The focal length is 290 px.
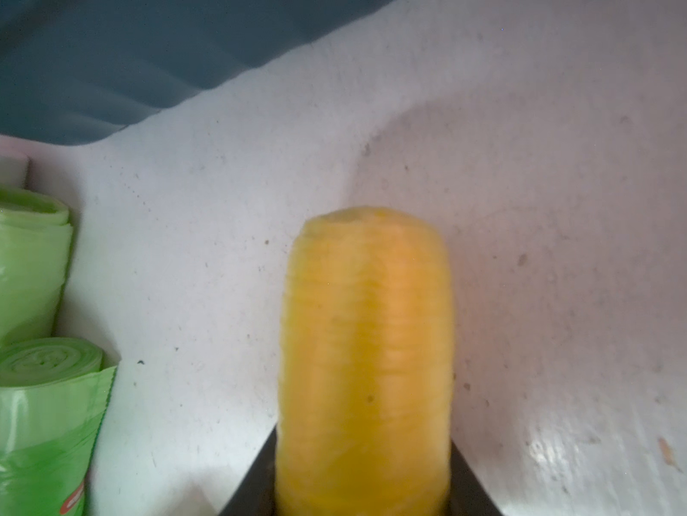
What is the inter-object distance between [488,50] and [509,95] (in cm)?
1.5

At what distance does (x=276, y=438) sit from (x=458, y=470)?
0.043 meters

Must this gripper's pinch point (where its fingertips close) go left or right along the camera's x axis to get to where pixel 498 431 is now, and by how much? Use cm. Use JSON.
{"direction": "right", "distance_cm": 4.7}

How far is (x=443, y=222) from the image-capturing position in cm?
9.7

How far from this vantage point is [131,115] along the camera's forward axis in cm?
12.4

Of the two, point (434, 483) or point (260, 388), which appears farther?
point (260, 388)

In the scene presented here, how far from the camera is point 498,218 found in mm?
91

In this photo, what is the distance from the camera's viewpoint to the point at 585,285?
3.28 inches

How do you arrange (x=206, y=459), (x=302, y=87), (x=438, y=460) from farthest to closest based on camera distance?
(x=206, y=459)
(x=302, y=87)
(x=438, y=460)

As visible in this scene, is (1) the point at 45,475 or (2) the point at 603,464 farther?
(1) the point at 45,475

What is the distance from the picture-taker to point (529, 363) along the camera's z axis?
0.089 m

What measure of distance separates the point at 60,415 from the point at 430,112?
20.3 centimetres

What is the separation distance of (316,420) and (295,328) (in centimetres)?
1.9

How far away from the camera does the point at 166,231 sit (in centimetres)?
14.3

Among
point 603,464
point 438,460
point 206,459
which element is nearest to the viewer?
point 438,460

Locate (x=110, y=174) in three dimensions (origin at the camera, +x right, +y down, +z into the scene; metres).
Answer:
(-0.121, -0.041, 0.156)

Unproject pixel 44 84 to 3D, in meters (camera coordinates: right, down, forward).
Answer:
(-0.090, -0.049, 0.091)

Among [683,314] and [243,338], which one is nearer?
[683,314]

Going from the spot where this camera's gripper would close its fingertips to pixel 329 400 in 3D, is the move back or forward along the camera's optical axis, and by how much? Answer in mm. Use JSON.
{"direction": "back", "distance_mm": 33}

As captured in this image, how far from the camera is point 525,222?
8.8 centimetres

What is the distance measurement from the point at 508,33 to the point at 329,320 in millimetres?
98

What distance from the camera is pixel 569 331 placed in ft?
0.279

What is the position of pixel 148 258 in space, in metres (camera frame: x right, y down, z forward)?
(-0.097, 0.000, 0.148)

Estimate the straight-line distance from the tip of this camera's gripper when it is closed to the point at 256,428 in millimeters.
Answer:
57

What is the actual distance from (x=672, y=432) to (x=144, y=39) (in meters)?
0.179

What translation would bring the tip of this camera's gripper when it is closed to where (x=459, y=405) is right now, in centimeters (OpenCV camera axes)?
(3.6, -0.3, 0.3)

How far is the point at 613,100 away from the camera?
79 millimetres
